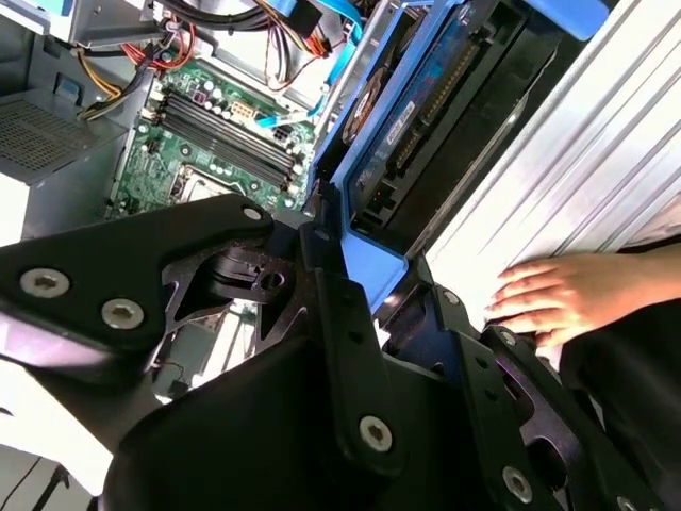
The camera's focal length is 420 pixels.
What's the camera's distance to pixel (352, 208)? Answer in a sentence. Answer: The range from the camera to pixel (352, 208) is 14.7 cm.
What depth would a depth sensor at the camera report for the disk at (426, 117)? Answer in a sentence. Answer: The estimated depth of the disk at (426, 117) from the camera is 12.9 cm.
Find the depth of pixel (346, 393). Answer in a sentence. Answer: From the look of it, pixel (346, 393) is 6.9 cm from the camera.
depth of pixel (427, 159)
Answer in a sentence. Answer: From the viewpoint of this photo, pixel (427, 159) is 13.4 cm away.
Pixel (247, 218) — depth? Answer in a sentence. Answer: Looking through the camera, pixel (247, 218) is about 10.6 cm away.
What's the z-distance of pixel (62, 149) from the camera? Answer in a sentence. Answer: Looking through the camera, pixel (62, 149) is about 33.9 cm away.
